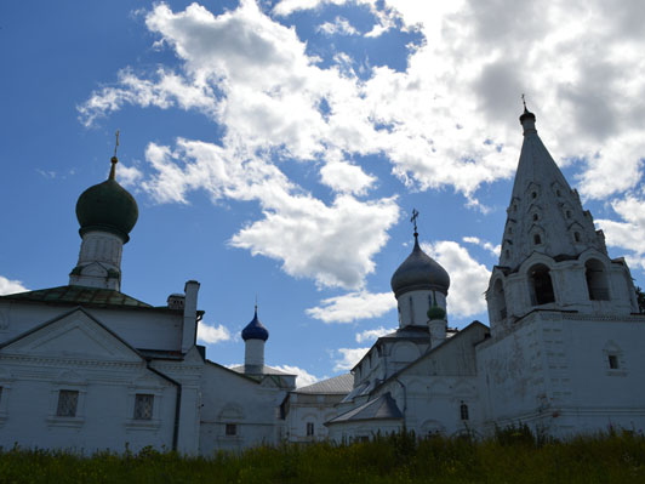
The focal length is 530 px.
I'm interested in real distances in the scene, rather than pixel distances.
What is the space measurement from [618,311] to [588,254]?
2048 millimetres

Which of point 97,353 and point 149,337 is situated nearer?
point 97,353

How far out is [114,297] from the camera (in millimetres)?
19241

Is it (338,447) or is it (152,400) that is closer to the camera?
(338,447)

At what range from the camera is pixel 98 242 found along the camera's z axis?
2267 centimetres

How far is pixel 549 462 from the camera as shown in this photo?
379 inches

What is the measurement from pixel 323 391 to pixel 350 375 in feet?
12.9

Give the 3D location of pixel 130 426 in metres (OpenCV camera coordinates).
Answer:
(-5.54, 5.31, 15.29)

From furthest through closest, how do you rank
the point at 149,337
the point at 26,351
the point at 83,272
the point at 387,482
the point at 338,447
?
the point at 83,272 → the point at 149,337 → the point at 26,351 → the point at 338,447 → the point at 387,482

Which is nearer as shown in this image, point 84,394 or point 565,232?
point 84,394

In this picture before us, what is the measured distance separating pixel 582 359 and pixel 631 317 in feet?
7.63

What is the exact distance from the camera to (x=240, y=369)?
139 ft

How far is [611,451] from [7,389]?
15.0 metres

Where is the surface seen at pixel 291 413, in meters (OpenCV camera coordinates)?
(-1.92, 10.59, 33.04)

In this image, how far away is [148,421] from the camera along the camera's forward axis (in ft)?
50.6

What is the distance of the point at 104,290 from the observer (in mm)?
19967

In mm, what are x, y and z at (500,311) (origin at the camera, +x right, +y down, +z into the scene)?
(6658, 2594, 20109)

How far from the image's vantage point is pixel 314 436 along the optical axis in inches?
1277

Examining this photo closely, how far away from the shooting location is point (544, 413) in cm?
1625

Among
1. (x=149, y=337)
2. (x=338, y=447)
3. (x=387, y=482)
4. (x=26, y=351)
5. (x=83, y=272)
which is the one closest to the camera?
(x=387, y=482)

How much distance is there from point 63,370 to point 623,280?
59.1ft

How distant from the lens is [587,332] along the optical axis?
17055 millimetres

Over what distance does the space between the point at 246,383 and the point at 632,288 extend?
1380cm
